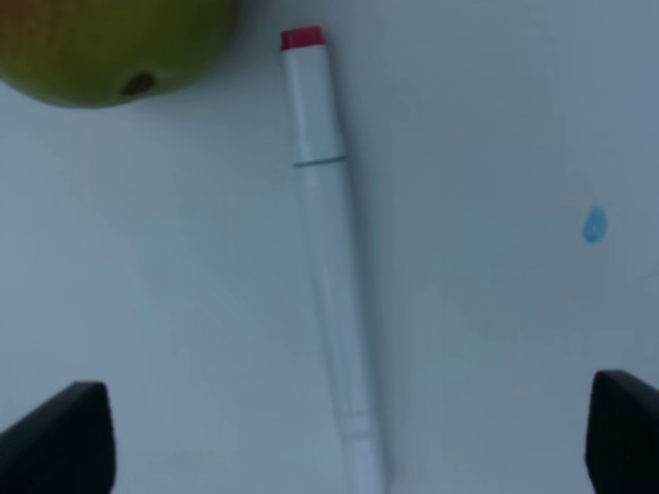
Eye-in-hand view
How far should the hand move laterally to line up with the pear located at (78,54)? left 5.9 centimeters
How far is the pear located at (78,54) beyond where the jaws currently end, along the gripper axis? around 4.3 centimeters
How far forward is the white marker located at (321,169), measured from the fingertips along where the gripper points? around 9.0 centimeters
